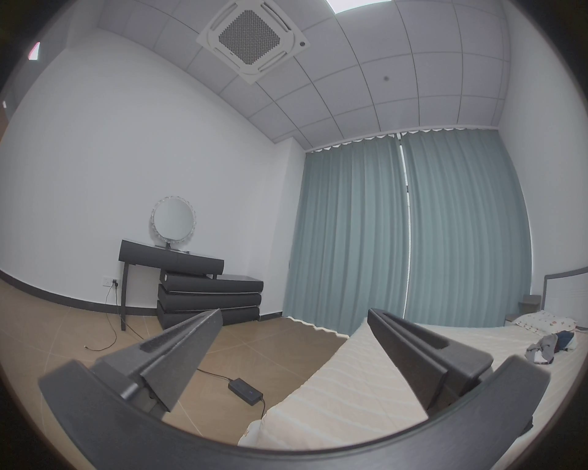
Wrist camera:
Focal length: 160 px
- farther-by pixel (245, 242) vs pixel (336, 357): 166 centimeters
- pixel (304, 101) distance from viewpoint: 175 centimeters
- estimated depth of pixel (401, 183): 177 centimeters
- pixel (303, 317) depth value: 214 centimeters
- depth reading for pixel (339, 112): 183 centimeters
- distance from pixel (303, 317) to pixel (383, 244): 147 centimeters
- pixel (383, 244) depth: 176 centimeters
